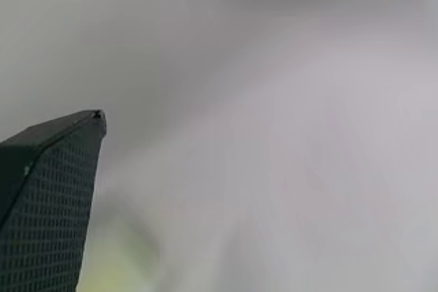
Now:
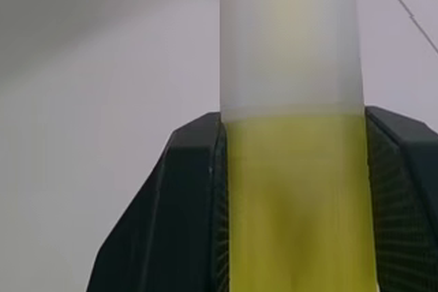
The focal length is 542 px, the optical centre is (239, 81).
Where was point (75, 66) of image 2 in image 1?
[271, 152]
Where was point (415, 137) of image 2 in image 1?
on the gripper
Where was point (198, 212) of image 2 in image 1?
on the gripper
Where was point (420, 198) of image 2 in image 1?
on the gripper
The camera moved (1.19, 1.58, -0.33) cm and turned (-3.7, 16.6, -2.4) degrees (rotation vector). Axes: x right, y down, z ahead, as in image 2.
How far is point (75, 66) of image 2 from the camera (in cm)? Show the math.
Match in image 1: (271, 152)
Lens distortion: small
Corrected for the turn = (271, 152) rotated by (3.7, -16.6, 2.4) degrees = (110, 116)
Disparity in y = 116 - 66 = 50 px
Pixels from centre = 116 - 81 = 35 px
Depth = (focal length * move down - pixels from centre * move ahead) / disparity = (542 * 1.58 - 35 * (-0.33)) / 50 = (856.36 - (-11.55)) / 50 = 867.91 / 50 = 17.4 cm
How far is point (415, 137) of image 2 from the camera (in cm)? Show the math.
Match in image 1: it moves with the camera, so can't triangulate
Depth: about 7.8 cm
